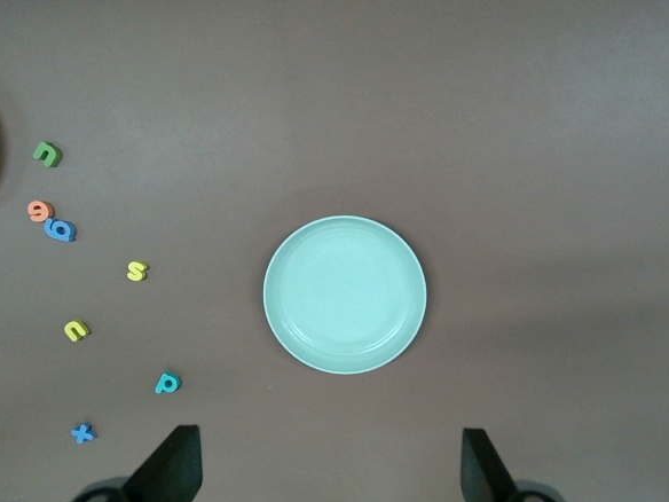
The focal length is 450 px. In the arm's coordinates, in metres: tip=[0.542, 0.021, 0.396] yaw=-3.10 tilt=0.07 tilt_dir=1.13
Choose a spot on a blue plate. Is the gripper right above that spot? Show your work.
Blue plate: pixel (345, 281)
Spot straight below the gripper: (363, 268)
Gap right in the image ≈ -0.023 m
Gap up in the image ≈ -0.016 m
Image right, in the arm's axes = (cos(yaw), sin(yaw)) = (cos(-3.10), sin(-3.10)) = (-0.999, -0.042)
Image up, in the arm's axes = (-sin(yaw), cos(yaw)) = (0.042, -0.999)
Move = gap right · image right + gap up · image up = -0.023 · (-0.999, -0.042) + (-0.016) · (0.042, -0.999) = (0.022, 0.017) m
Target = tip + move = (0.542, 0.021) + (0.022, 0.017) = (0.564, 0.038) m
Length of the move = √(0.022² + 0.017²) = 0.028 m
Lined up (within 0.02 m)? 0.028 ≥ 0.02, so no
